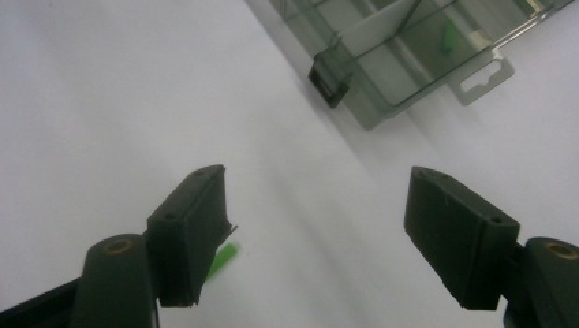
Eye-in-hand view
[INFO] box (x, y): column 403, row 47
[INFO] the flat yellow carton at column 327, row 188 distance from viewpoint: Not in the image.
